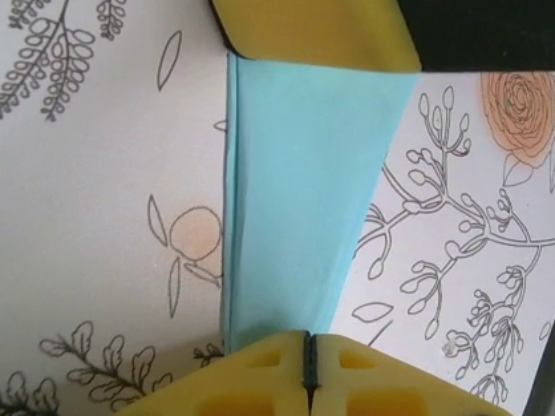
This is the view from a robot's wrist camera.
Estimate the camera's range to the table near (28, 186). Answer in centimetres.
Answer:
7.5 cm
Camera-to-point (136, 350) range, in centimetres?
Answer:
8.3 cm
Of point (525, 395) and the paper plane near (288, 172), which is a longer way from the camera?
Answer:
point (525, 395)
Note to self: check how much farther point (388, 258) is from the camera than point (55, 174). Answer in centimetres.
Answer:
3.7 cm
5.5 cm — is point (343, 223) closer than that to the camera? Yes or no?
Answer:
no
